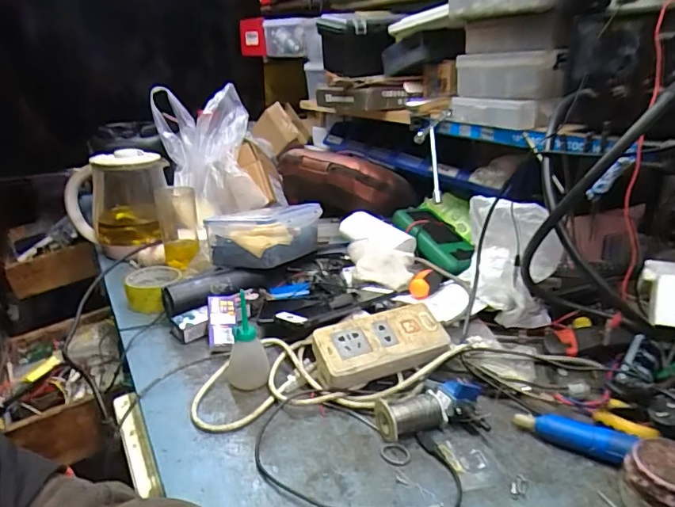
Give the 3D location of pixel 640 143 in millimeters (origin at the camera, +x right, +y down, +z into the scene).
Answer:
(309, -112, 510)

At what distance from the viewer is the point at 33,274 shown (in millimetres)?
1371

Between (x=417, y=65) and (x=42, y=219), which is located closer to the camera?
(x=417, y=65)

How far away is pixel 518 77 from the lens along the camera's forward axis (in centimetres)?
69.1

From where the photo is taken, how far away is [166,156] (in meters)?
1.013

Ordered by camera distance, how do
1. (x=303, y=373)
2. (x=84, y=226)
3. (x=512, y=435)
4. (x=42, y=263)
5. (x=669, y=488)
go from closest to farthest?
(x=669, y=488) < (x=512, y=435) < (x=303, y=373) < (x=84, y=226) < (x=42, y=263)

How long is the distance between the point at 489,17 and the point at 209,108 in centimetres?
56.5

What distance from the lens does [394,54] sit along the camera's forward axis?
3.212 feet

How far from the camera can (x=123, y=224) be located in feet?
3.333

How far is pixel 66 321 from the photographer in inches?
39.61

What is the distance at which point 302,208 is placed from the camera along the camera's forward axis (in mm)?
916

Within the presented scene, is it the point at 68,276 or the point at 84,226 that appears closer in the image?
the point at 84,226

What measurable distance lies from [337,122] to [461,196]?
0.534 metres

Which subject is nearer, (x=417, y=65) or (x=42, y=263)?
(x=417, y=65)

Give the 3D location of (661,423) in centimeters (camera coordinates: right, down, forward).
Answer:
(29.7, 15.5, 45.8)

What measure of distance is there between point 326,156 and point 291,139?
1.801ft

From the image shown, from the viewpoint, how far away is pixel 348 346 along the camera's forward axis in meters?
0.564

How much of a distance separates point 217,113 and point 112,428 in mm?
640

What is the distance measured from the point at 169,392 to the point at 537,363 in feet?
1.459

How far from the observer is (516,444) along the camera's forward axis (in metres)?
0.494

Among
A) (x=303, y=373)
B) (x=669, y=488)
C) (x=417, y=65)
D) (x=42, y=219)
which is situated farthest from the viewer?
(x=42, y=219)

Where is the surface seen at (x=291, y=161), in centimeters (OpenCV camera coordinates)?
(-9.3, -18.9, 102.6)

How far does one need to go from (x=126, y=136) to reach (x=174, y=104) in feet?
0.691
